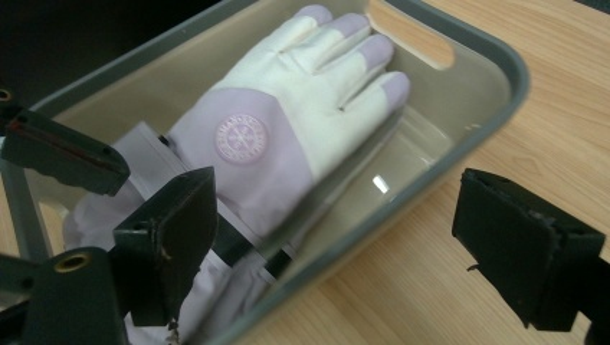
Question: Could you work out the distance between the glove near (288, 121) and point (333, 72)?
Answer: Around 44 mm.

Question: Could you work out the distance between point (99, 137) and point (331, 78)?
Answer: Around 174 mm.

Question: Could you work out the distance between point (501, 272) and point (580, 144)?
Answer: Around 229 mm.

